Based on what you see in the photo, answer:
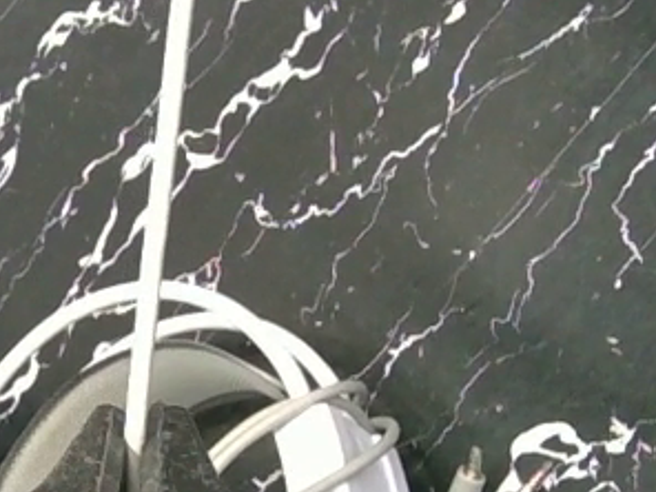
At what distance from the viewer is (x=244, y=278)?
14.64 inches

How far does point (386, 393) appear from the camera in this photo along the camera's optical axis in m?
0.327

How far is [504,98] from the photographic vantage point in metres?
0.346

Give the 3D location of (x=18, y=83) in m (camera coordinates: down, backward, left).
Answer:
(-0.084, -0.482, 0.159)

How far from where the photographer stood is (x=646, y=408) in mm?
288

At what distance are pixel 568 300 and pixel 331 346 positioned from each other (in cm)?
8.2

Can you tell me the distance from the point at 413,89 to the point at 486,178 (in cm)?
4.9

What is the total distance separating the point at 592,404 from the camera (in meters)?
0.295

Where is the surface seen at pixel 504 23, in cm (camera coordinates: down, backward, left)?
(-7.8, -35.7, -6.0)

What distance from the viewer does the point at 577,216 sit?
318mm

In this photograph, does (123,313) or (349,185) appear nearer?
(349,185)

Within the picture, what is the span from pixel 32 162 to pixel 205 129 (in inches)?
4.05

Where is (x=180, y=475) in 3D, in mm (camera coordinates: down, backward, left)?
(26, -106, 17)

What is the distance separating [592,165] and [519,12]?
0.221 feet

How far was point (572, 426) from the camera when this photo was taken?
29.5 cm

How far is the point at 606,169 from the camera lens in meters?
0.320

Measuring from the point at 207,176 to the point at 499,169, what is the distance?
12.4cm

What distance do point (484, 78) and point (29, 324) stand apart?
0.220m

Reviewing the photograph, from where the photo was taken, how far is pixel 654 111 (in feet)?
1.046
